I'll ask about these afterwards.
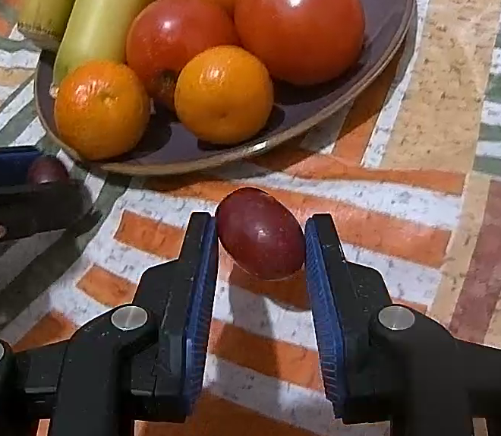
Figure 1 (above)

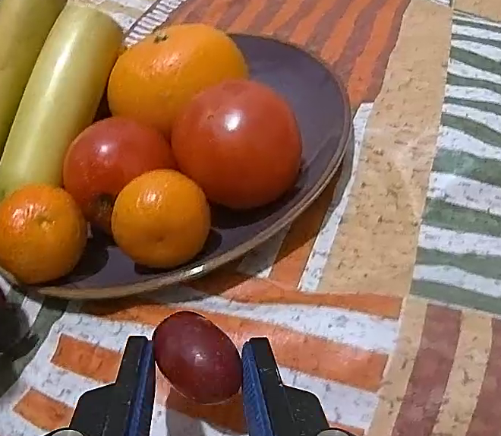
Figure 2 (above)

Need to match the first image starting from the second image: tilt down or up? down
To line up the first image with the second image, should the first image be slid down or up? down
